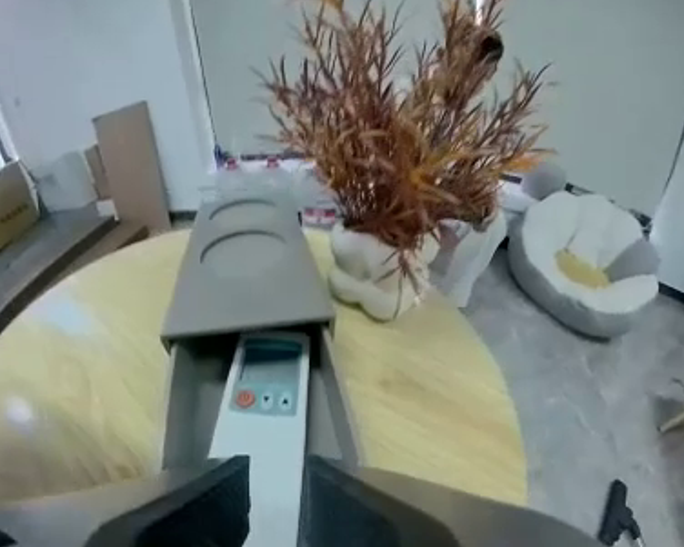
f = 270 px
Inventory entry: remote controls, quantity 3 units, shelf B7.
does the container near (x=246, y=260) exceed 40 cm in distance from the camera
(Y/N) -> N
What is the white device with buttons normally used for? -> It is normally used to control an appliance from a distance.
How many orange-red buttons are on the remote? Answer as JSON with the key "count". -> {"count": 1}
Could you check if the remote control near (x=261, y=455) is closer to the camera than 22 cm? (Y/N) -> Y
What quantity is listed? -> 3 units
Depth to the round wooden table near (x=60, y=391), please. Reply in plain English. -> It's about 16.3 cm away.
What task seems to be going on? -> The gripper seems to be putting a remote into a grey drawer-style box or taking it out.
